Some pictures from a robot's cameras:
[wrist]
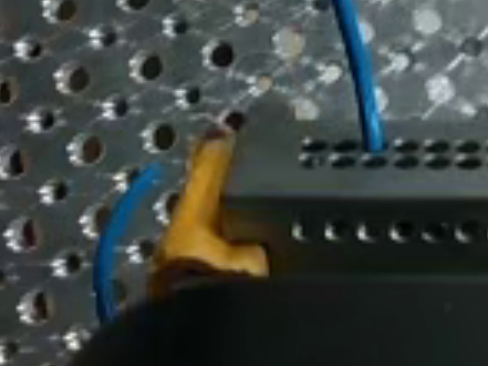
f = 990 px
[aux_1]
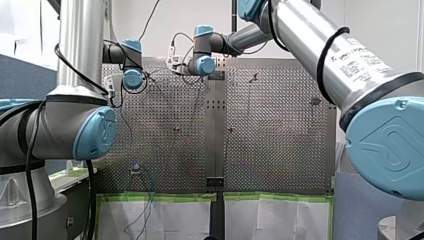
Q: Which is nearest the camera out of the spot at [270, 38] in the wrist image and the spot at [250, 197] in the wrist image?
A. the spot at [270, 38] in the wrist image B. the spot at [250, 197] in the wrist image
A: B
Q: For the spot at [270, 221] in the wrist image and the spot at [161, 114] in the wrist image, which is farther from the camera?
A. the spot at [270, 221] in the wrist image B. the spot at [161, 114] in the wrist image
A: B
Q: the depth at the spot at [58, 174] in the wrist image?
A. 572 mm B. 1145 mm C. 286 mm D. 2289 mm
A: C
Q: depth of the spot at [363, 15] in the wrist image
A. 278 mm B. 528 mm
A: A
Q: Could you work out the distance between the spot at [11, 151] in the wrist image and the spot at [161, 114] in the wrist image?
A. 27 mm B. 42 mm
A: B
